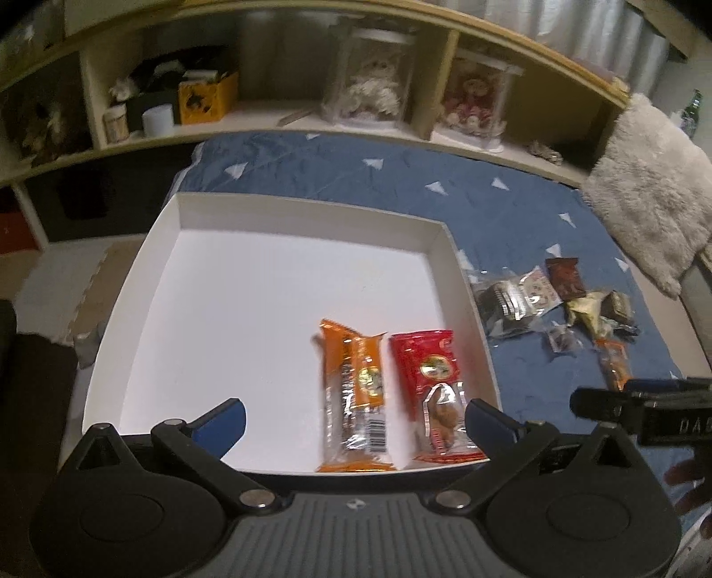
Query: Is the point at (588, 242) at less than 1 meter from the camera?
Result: yes
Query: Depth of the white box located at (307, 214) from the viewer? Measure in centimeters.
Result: around 35.3 centimeters
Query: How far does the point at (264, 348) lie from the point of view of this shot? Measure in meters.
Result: around 0.286 meters
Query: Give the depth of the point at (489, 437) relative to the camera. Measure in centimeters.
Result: around 11.0 centimeters
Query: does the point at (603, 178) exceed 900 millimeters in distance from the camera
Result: no
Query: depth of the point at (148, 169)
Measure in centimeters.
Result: around 57.1 centimeters
